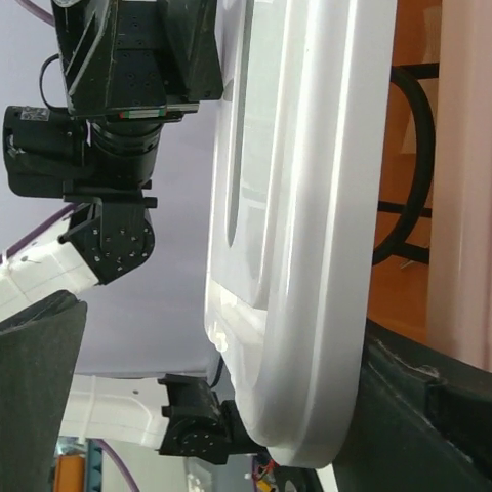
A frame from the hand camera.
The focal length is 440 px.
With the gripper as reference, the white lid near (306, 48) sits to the right.
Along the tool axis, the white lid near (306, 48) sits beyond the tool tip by 0.7 centimeters.
